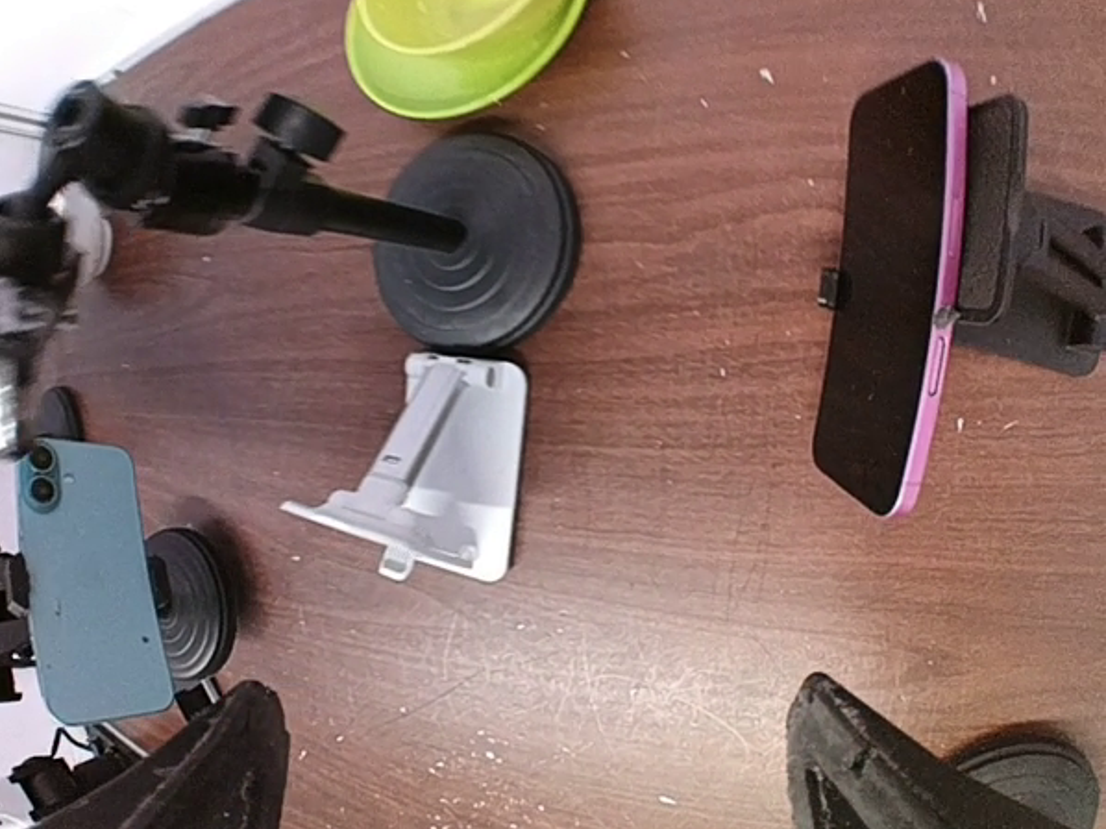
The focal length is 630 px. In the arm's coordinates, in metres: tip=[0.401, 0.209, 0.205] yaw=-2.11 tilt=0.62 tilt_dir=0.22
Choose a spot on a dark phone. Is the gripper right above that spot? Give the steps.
Dark phone: pixel (907, 158)
Where the gripper would land: (723, 514)
Offset right in the picture ≈ 0.078 m
Offset up in the picture ≈ 0.126 m
Picture right, in the arm's axes = (cos(yaw), sin(yaw)) = (cos(-2.11), sin(-2.11)) = (-0.513, -0.858)
Picture up, in the arm's axes = (-sin(yaw), cos(yaw)) = (0.858, -0.513)
Move = offset right × picture right + offset up × picture up = 0.078 × (-0.513, -0.858) + 0.126 × (0.858, -0.513) = (0.068, -0.132) m
Target = tip + move = (0.401, 0.209) + (0.068, -0.132) = (0.469, 0.077) m
Distance to move = √(0.068² + (-0.132)²) = 0.148 m
Lined up (within 0.02 m)? 0.148 ≥ 0.02, so no
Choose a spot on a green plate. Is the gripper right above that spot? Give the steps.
Green plate: pixel (389, 74)
Where the gripper would land: (723, 514)
Offset right in the picture ≈ -0.163 m
Offset up in the picture ≈ 0.233 m
Picture right, in the arm's axes = (cos(yaw), sin(yaw)) = (cos(-2.11), sin(-2.11)) = (-0.513, -0.858)
Picture up, in the arm's axes = (-sin(yaw), cos(yaw)) = (0.858, -0.513)
Move = offset right × picture right + offset up × picture up = -0.163 × (-0.513, -0.858) + 0.233 × (0.858, -0.513) = (0.284, 0.020) m
Target = tip + move = (0.401, 0.209) + (0.284, 0.020) = (0.685, 0.229) m
Distance to move = √(0.284² + 0.020²) = 0.285 m
Lined up (within 0.02 m)? 0.285 ≥ 0.02, so no
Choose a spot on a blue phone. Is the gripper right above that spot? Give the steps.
Blue phone: pixel (93, 607)
Where the gripper would land: (723, 514)
Offset right in the picture ≈ -0.257 m
Offset up in the picture ≈ -0.047 m
Picture right, in the arm's axes = (cos(yaw), sin(yaw)) = (cos(-2.11), sin(-2.11)) = (-0.513, -0.858)
Picture up, in the arm's axes = (-sin(yaw), cos(yaw)) = (0.858, -0.513)
Move = offset right × picture right + offset up × picture up = -0.257 × (-0.513, -0.858) + (-0.047) × (0.858, -0.513) = (0.092, 0.245) m
Target = tip + move = (0.401, 0.209) + (0.092, 0.245) = (0.493, 0.454) m
Distance to move = √(0.092² + 0.245²) = 0.262 m
Lined up (within 0.02 m)? 0.262 ≥ 0.02, so no
